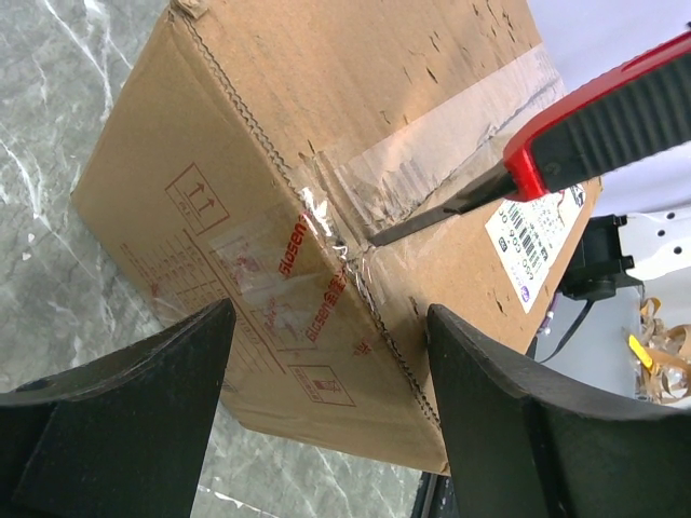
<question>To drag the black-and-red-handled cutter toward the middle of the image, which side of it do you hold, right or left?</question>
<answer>left</answer>
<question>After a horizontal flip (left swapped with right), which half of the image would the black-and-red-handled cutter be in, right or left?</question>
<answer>left</answer>
